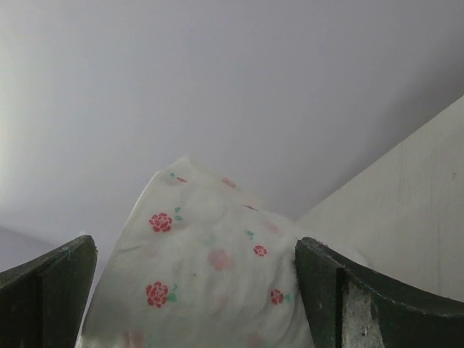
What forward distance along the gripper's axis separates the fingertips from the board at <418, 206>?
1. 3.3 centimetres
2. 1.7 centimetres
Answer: 2
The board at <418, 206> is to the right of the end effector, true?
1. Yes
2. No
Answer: 1
